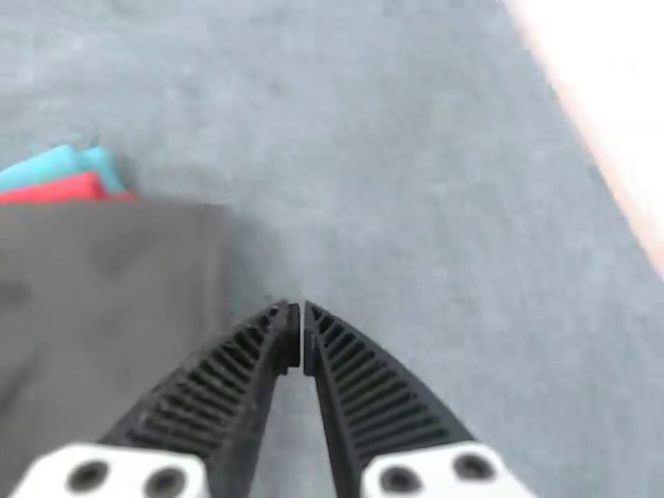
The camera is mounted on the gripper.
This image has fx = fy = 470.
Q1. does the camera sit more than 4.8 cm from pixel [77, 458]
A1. Yes.

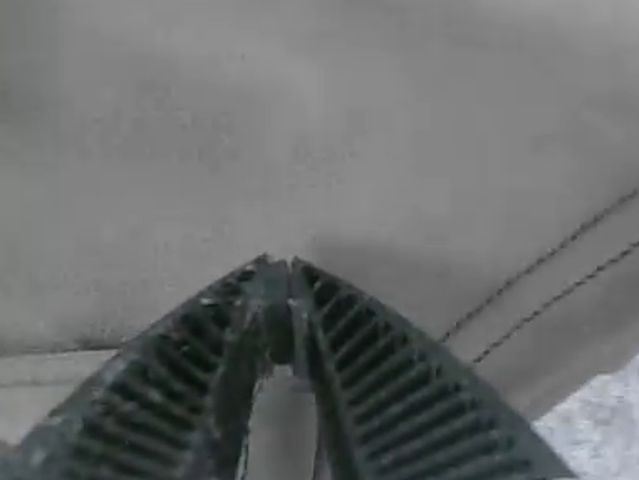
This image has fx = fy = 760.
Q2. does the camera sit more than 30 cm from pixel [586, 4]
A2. No.

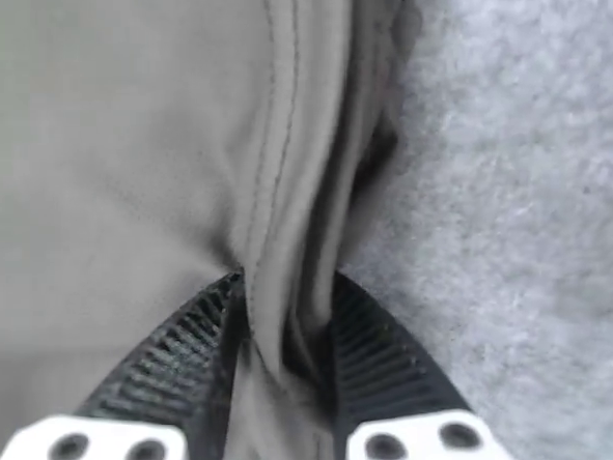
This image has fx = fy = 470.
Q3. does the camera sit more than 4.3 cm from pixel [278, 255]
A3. Yes.

